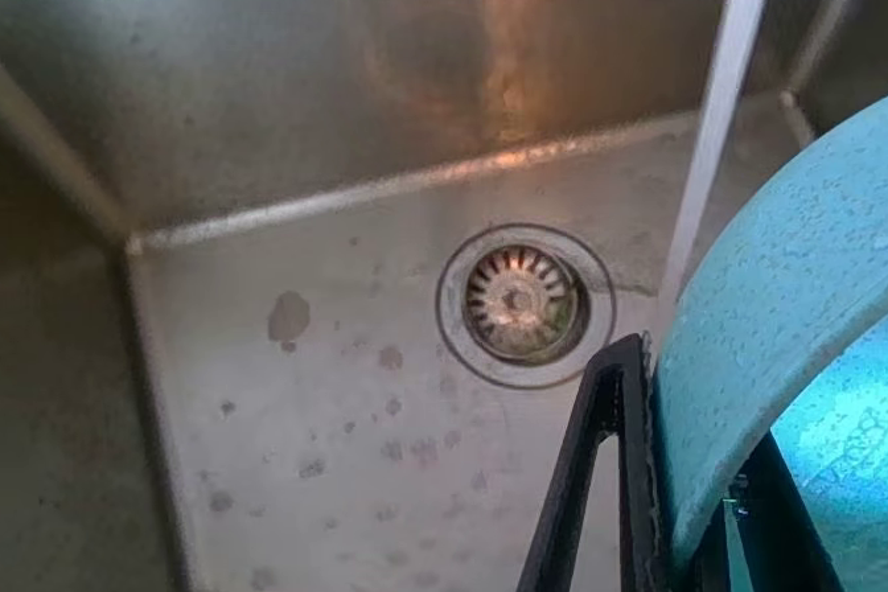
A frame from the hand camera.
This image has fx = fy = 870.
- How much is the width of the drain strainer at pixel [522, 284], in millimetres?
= 121
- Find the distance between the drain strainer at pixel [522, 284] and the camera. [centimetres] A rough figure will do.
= 60
